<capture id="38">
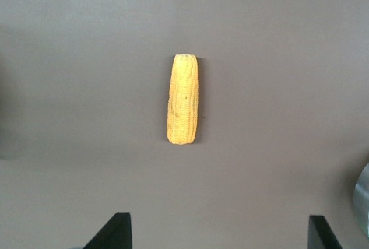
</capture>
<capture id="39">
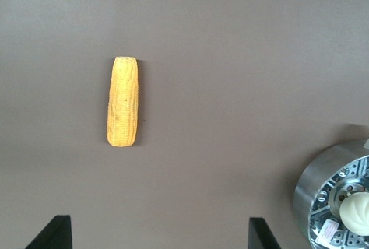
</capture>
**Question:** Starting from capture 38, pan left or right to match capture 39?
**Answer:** right

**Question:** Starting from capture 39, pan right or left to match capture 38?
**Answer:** left

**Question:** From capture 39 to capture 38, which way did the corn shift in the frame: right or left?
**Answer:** right

